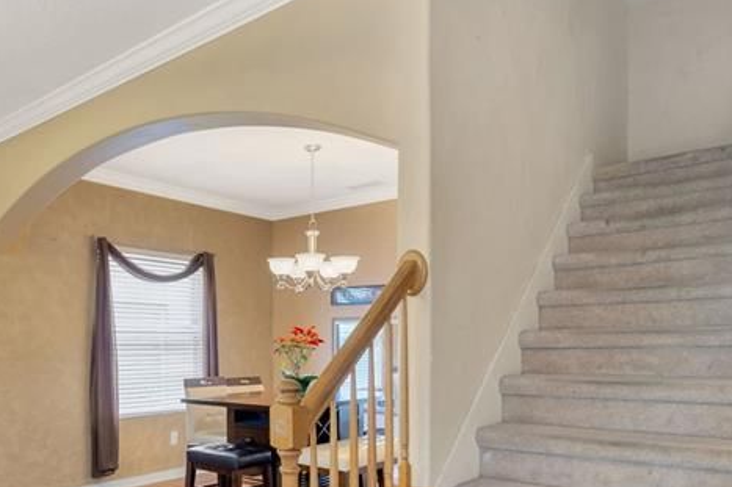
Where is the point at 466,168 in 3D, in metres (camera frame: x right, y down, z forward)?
(0.32, -0.25, 2.55)

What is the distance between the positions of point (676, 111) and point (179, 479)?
470cm

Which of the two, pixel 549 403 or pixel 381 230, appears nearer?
pixel 549 403

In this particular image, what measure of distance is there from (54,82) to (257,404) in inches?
86.5

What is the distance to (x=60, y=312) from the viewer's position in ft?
14.9

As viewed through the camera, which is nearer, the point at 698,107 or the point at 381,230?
the point at 698,107

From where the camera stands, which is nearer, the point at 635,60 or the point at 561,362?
the point at 561,362

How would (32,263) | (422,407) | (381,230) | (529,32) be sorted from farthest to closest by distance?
(381,230)
(32,263)
(529,32)
(422,407)

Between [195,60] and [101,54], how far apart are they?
528 mm

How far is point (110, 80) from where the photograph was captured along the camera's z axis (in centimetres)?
321

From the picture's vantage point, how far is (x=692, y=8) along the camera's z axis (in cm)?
501

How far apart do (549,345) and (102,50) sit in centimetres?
246

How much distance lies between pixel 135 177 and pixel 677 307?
4.04 m

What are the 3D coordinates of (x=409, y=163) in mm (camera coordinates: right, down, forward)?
(109, -254, 2327)

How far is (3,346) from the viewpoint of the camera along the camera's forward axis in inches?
160

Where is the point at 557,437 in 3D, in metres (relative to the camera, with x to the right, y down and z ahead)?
(0.65, 0.72, 2.44)

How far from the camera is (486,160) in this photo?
2.73m

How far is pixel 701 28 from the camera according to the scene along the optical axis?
16.3 feet

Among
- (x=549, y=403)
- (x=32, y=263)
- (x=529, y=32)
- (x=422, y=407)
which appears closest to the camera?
(x=422, y=407)

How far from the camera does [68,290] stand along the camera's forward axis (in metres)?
4.64

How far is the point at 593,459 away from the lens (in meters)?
2.35

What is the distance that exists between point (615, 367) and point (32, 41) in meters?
2.92

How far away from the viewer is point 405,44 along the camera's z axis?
2398 millimetres
